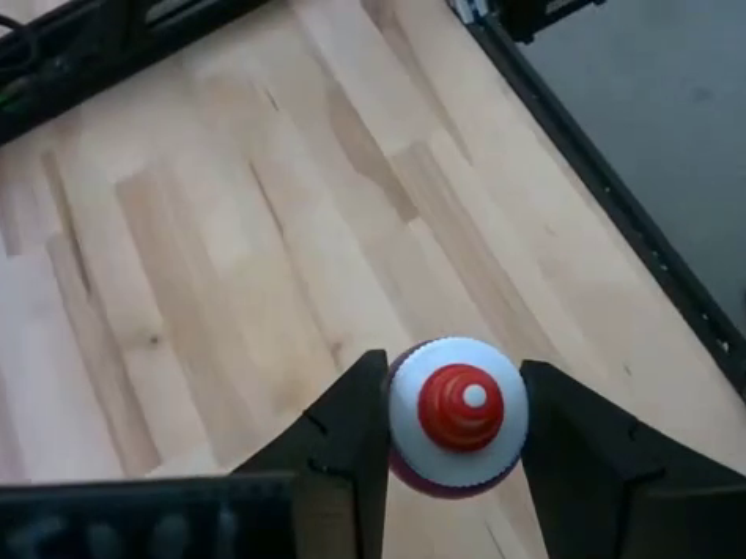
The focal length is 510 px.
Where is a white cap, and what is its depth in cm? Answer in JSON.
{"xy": [421, 440], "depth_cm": 9.8}
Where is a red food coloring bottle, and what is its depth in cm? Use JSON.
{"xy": [455, 424], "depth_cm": 9.4}
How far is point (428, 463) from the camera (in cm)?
9.8
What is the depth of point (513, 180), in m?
0.32
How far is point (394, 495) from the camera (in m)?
0.28
